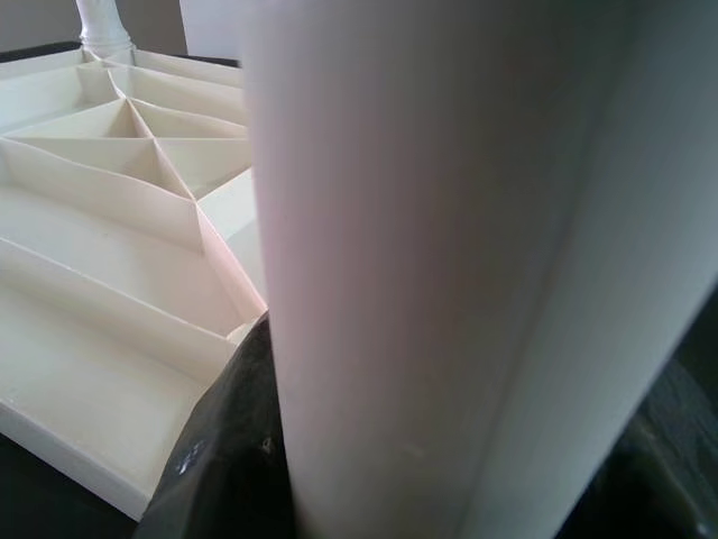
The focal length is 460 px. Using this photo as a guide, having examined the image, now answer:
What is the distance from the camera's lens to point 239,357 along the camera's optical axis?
0.227ft

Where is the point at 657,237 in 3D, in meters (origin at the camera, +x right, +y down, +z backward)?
(0.032, -0.003, -0.048)

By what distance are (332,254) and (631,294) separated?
0.03 metres

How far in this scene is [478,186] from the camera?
0.05m

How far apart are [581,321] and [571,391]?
0.41 inches

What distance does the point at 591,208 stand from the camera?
46mm

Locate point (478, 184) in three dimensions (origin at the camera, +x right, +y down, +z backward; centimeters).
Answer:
(1.2, -0.8, -4.6)

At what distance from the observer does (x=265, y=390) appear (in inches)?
2.46

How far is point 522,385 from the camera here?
0.180 feet

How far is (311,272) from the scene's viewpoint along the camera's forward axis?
5.7 cm

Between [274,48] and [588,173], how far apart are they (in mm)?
35

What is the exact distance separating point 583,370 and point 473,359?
1.4 cm

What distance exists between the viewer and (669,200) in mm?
46

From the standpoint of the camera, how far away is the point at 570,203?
0.149 feet

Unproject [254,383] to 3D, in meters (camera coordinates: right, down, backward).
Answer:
(-0.014, 0.016, -0.063)

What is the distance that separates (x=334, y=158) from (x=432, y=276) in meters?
0.02

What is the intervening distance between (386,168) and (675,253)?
1.29 inches

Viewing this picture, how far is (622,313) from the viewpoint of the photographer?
5.2 cm
